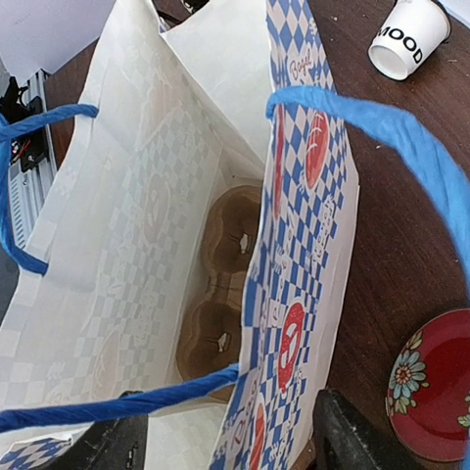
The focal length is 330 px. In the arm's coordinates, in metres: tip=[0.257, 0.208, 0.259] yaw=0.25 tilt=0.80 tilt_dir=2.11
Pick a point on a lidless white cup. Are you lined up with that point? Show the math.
Lidless white cup: pixel (416, 26)
Spot straight below the gripper: (299, 364)
Error right in the image ~ 0.201 m
Error up in the image ~ 0.360 m
Image right, in the arm's axes = (cos(yaw), sin(yaw)) = (cos(0.25), sin(0.25)) = (0.969, 0.247)
Image up, in the arm's axes = (-sin(yaw), cos(yaw)) = (-0.247, 0.969)
Move = error right * image right + error up * image up = 0.201 * (0.969, 0.247) + 0.360 * (-0.247, 0.969) = (0.106, 0.398) m
Target = tip + move = (0.257, 0.208) + (0.106, 0.398) = (0.363, 0.606) m
Distance to move = sqrt(0.106**2 + 0.398**2) = 0.412 m
Lined up (within 0.02 m)? 0.412 >= 0.02, so no
